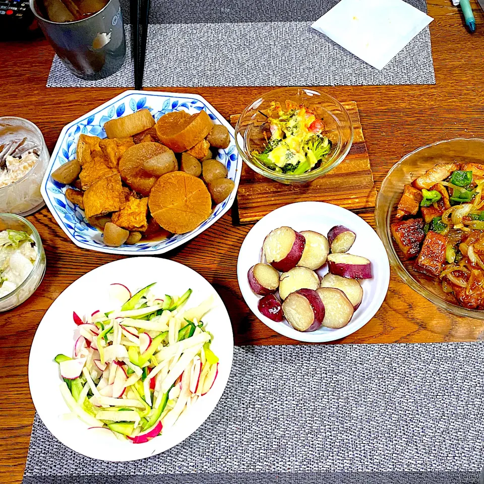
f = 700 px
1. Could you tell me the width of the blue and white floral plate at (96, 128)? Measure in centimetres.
Just about 21.0 centimetres.
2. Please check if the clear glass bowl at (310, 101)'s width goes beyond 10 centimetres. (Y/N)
Y
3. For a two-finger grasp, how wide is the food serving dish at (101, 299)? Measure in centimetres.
Around 20.2 centimetres across.
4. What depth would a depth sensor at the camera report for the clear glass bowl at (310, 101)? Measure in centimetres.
The clear glass bowl at (310, 101) sits about 79.3 centimetres away.
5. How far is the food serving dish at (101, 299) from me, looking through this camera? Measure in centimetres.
I'd estimate 69.2 centimetres.
